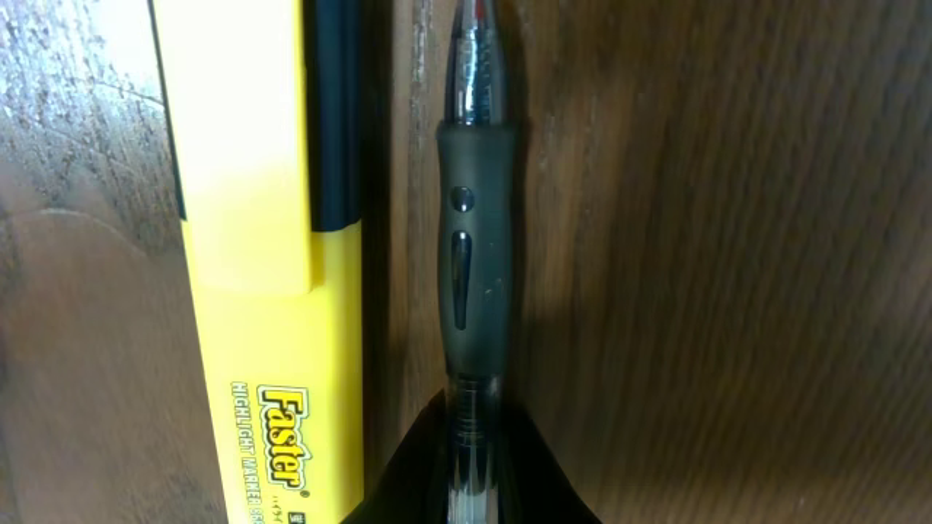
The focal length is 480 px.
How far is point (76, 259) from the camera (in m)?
0.077
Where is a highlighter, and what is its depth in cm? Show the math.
Location: (249, 291)
Endpoints: (188, 262), (359, 260)
Span in the image = √((359 − 188)² + (262 − 260)²) = 171 px
Real span ≈ 2.2 cm
Distance = focal length × real span / span in the image = 480 × 2.2 / 171 = 6.2 cm
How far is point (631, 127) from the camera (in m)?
0.071
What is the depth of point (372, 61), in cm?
6.6
